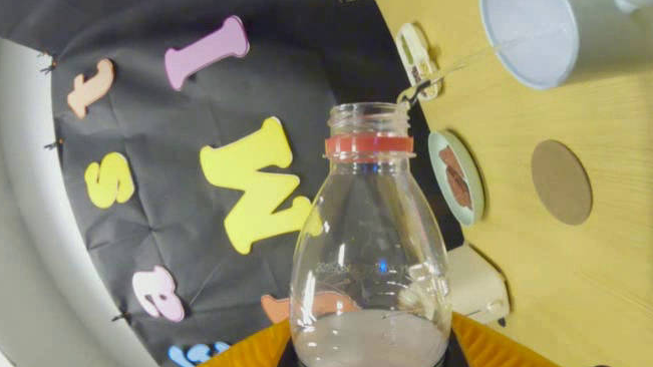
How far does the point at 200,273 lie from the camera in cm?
97.1

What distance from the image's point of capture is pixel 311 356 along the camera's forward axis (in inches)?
3.90

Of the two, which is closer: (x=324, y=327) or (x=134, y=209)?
(x=324, y=327)

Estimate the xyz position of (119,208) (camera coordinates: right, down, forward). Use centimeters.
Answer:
(-73.6, 9.4, 99.5)

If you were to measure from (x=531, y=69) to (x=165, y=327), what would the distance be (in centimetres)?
136.4

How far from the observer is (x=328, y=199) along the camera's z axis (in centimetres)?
10.9

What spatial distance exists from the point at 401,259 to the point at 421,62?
0.534 metres

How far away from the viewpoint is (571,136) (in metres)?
0.235

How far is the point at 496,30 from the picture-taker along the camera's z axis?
0.144 metres

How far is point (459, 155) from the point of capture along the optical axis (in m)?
0.496

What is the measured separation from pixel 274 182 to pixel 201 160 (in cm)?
24.0

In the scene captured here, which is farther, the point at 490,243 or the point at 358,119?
the point at 490,243

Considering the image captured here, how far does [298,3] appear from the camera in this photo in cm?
78.3

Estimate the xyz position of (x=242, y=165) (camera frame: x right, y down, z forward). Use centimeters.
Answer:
(-23.3, -5.5, 88.3)

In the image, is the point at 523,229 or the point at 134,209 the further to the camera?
the point at 134,209

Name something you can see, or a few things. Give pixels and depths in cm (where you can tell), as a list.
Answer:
- round brown coaster [562, 180]: 27.1 cm
- green-rimmed disc [458, 177]
- light blue cup [577, 20]: 8.3 cm
- clear plastic bottle [369, 287]

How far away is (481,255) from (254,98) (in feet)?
2.355

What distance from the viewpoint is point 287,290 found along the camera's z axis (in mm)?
921
